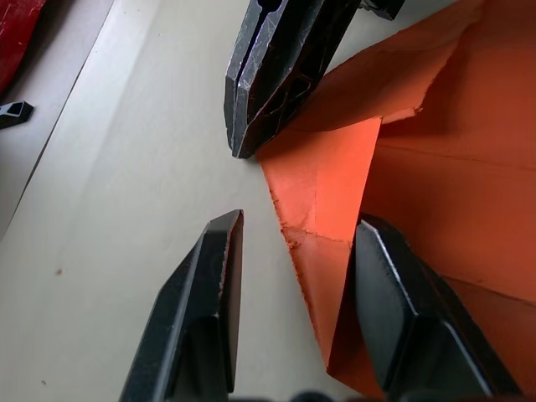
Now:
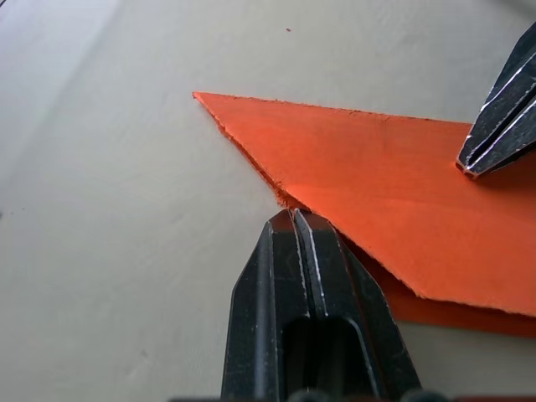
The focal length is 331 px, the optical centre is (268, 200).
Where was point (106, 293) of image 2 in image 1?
[124, 313]
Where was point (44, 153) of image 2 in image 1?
[83, 219]
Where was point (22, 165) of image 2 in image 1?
[71, 231]
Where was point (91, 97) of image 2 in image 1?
[108, 168]
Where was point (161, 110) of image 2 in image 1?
[151, 164]
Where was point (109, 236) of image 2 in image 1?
[123, 270]
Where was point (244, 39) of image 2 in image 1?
[206, 85]
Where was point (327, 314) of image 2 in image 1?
on the gripper
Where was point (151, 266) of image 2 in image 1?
[151, 287]
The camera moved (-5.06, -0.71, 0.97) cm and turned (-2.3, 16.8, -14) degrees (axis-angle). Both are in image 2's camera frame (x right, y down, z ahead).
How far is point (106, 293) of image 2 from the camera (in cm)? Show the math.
In image 1: (124, 313)
Lens distortion: small
Without the rotation = (124, 313) rotated by (2.3, -16.8, 14) degrees = (-38, 262)
Disparity in x = -38 - 106 = -144 px
Pixels from centre = -38 - 268 = -306 px
Depth = (focal length * move right - pixels from centre * move ahead) / disparity = (331 * (-5.06) - (-306) * 0.97) / (-144) = (-1674.86 - (-296.82)) / (-144) = -1378.04 / (-144) = 9.6 cm
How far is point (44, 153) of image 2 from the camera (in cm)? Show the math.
In image 1: (83, 219)
Lens distortion: small
Without the rotation = (83, 219) rotated by (2.3, -16.8, 14) degrees = (-71, 138)
Disparity in x = -71 - 44 = -115 px
Pixels from centre = -71 - 268 = -339 px
Depth = (focal length * move right - pixels from centre * move ahead) / disparity = (331 * (-5.06) - (-339) * 0.97) / (-115) = (-1674.86 - (-328.83)) / (-115) = -1346.03 / (-115) = 11.7 cm
